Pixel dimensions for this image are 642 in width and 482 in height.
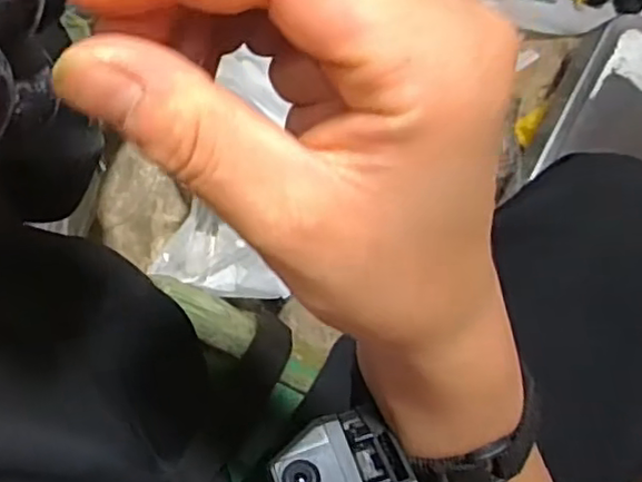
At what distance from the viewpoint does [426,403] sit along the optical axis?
20.9cm

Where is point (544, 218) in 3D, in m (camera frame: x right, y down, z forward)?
(0.123, -0.010, 0.413)

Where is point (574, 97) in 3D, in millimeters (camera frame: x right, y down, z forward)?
(212, -120, 641)

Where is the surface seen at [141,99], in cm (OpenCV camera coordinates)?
(-3.6, -2.8, 13.4)

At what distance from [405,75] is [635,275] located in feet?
0.995

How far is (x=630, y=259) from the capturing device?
1.285 feet

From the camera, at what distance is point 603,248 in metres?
0.396

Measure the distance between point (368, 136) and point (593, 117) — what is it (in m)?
0.552

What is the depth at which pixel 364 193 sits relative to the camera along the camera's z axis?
0.146 m

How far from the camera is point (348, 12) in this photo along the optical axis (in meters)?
0.128

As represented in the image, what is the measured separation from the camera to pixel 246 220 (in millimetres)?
146

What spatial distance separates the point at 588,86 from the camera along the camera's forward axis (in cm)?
64.4

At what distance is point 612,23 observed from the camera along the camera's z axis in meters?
0.651

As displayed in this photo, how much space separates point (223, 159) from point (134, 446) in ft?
1.009

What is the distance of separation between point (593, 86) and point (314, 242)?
0.562 metres

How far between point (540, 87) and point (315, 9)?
2.116 feet

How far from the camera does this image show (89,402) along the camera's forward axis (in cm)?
34.8

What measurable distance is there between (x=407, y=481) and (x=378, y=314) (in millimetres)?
92
